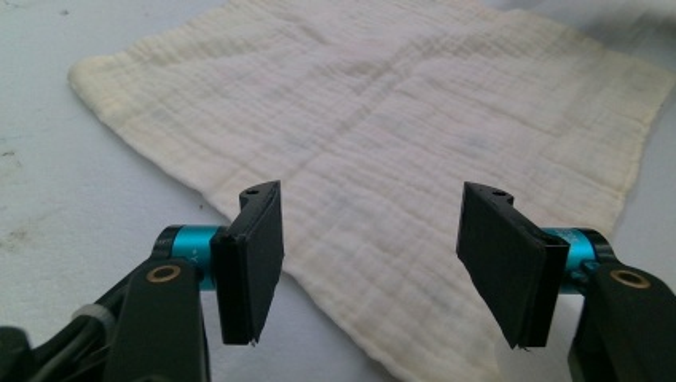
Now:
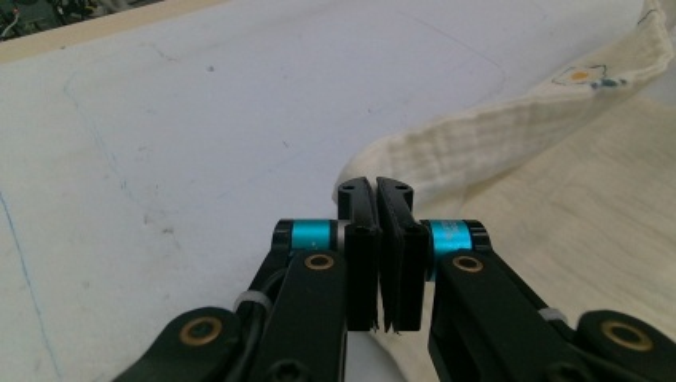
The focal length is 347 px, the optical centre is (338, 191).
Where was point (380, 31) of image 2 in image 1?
out of view
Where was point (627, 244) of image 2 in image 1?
[461, 118]
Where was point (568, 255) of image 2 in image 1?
[409, 131]
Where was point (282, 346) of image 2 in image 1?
on the gripper
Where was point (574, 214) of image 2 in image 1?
[418, 100]
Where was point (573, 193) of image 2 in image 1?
[419, 85]
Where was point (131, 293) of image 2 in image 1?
out of view
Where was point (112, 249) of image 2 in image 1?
out of view
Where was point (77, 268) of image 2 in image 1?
out of view
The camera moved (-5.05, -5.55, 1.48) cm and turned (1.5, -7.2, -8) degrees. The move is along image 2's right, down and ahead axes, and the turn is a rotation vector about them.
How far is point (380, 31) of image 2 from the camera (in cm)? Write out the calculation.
Same point in image 1: out of view, so can't triangulate
Estimated depth ≈ 31.3 cm
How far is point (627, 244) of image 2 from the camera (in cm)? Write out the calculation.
Same point in image 1: (461, 118)
Lens distortion: small
With the camera's turn undone = (461, 118) rotated by (-1.5, 7.2, 8) degrees = (521, 145)
Shift in x = 521 - 627 = -106 px
Pixels from centre = 521 - 338 = 183 px
Depth = (focal length × move right - pixels from centre × move ahead) / shift = (347 × (-5.05) - 183 × 1.48) / (-106) = (-1752.35 - 270.84) / (-106) = -2023.19 / (-106) = 19.1 cm
